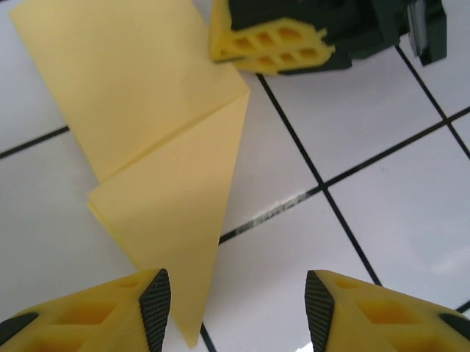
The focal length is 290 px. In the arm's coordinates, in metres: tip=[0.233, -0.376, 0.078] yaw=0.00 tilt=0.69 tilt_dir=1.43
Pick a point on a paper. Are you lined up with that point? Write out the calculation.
Paper: at (154, 113)
Spot straight below the gripper: (222, 266)
Gap right in the image ≈ -0.040 m
Gap up in the image ≈ 0.084 m
Image right, in the arm's axes = (cos(yaw), sin(yaw)) = (cos(0.00), sin(0.00)) = (1.000, 0.000)
Image up, in the arm's axes = (-sin(yaw), cos(yaw)) = (0.000, 1.000)
Move = gap right × image right + gap up × image up = -0.040 × (1.000, 0.000) + 0.084 × (0.000, 1.000) = (-0.040, 0.084) m
Goal = tip + move = (0.233, -0.376) + (-0.040, 0.084) = (0.193, -0.292) m
Length of the move = √((-0.040)² + 0.084²) = 0.093 m
Lined up (within 0.02 m)? 0.093 ≥ 0.02, so no
